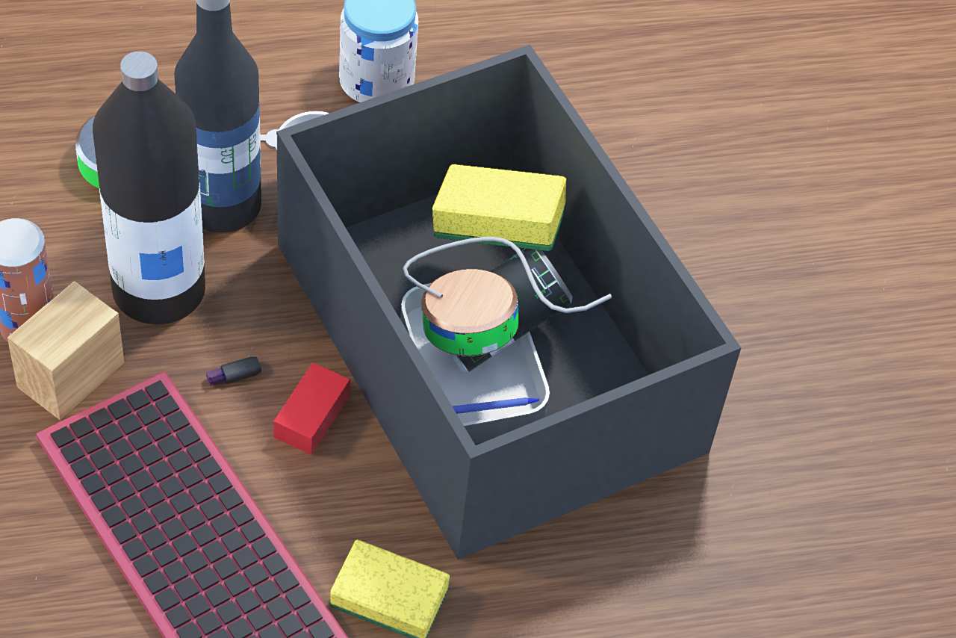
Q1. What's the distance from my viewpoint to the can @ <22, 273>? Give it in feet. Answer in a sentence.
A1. It's about 6.1 ft away.

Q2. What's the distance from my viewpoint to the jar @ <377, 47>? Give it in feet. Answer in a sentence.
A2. It's about 6.8 ft away.

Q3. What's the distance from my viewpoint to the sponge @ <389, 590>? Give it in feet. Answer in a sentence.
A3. It's about 5.9 ft away.

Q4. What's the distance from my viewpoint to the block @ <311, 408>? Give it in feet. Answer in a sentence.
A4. It's about 6.2 ft away.

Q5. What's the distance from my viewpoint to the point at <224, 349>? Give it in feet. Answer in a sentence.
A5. It's about 6.4 ft away.

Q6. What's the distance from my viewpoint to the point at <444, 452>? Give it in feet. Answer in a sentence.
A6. It's about 5.8 ft away.

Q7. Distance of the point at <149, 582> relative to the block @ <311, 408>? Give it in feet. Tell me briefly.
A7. Somewhere around 0.7 ft.

